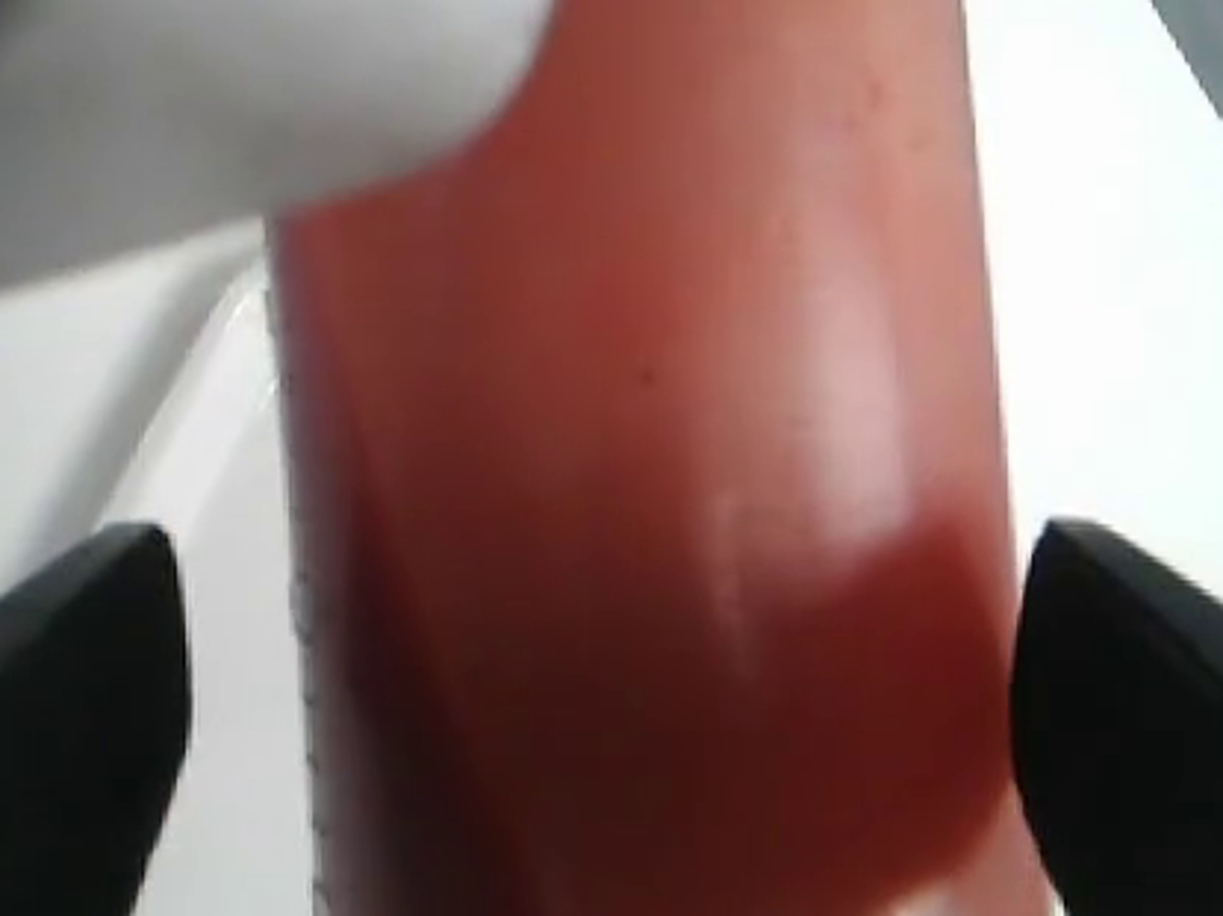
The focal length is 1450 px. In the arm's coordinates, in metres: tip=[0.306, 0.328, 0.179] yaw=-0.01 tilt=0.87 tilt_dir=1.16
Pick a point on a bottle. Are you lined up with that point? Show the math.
Bottle: at (652, 508)
Going straight down, the gripper lands at: (594, 708)
Error right in the image ≈ -0.006 m, after correcting for the viewing angle (in raw pixels, the point is right of the landing spot)
Error up in the image ≈ 0.011 m
Image right, in the arm's axes = (cos(yaw), sin(yaw)) = (cos(-0.01), sin(-0.01)) = (1.000, -0.010)
Image up, in the arm's axes = (-sin(yaw), cos(yaw)) = (0.010, 1.000)
Move = error right * image right + error up * image up = -0.006 * (1.000, -0.010) + 0.011 * (0.010, 1.000) = (-0.006, 0.011) m
New position = tip + move = (0.306, 0.328) + (-0.006, 0.011) = (0.300, 0.339) m
Length of the move = sqrt((-0.006)^2 + 0.011^2) = 0.013 m
Lined up (within 0.02 m)? 0.013 < 0.02, so yes
